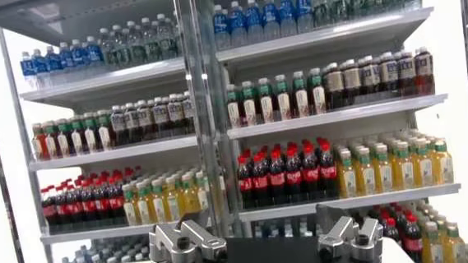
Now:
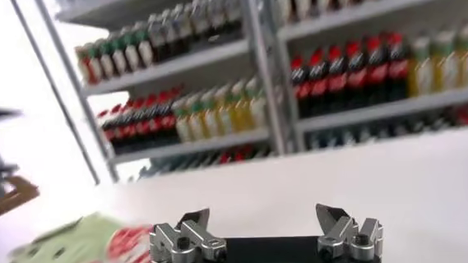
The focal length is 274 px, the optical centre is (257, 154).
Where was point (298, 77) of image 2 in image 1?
[244, 171]
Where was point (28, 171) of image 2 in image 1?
out of view
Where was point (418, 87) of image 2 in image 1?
[345, 189]
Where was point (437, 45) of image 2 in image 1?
[358, 155]
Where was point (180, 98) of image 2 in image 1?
[131, 180]
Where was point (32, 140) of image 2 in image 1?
out of view
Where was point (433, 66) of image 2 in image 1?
[356, 172]
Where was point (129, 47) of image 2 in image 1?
[89, 129]
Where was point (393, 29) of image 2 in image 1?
[329, 135]
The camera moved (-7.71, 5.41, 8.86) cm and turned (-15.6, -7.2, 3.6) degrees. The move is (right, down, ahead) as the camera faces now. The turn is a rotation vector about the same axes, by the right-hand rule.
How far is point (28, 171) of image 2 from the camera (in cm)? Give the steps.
Same point in image 1: out of view, so can't triangulate
Depth by eye ≈ 259.8 cm
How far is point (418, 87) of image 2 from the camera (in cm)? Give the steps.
Same point in image 1: (345, 189)
Lens distortion: small
With the camera's turn undone = (345, 189) rotated by (15.6, 7.2, -3.6) degrees = (385, 107)
Shift in x = 385 - 418 = -33 px
Pixels from centre = 385 - 257 = 128 px
Depth = (focal length × move right - pixels from centre × move ahead) / shift = (274 × (-7.71) - 128 × 8.86) / (-33) = (-2112.54 - 1134.08) / (-33) = -3246.62 / (-33) = 98.4 cm
